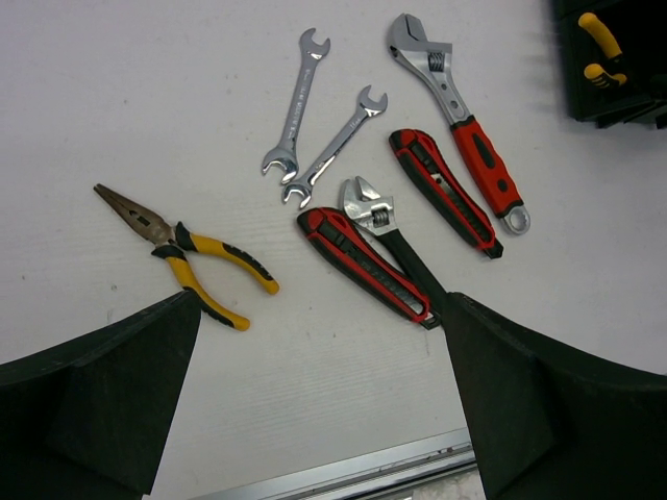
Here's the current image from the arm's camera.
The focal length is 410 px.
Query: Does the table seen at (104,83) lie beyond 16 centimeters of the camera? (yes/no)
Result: Yes.
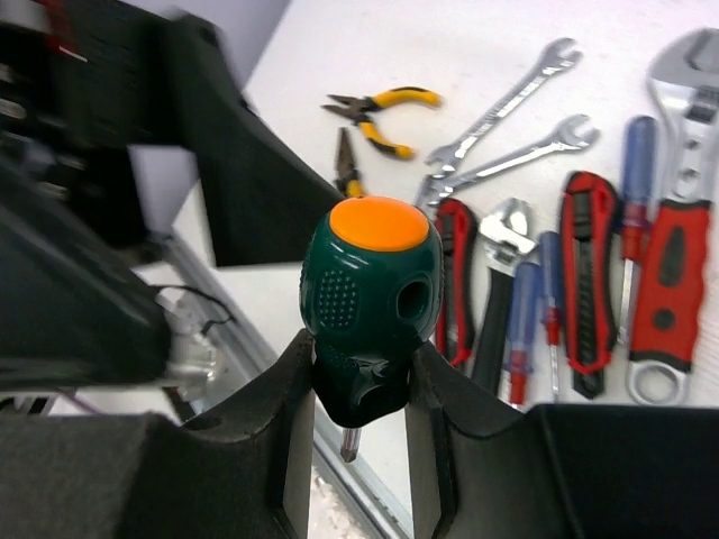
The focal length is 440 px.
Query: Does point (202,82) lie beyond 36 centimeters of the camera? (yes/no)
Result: No.
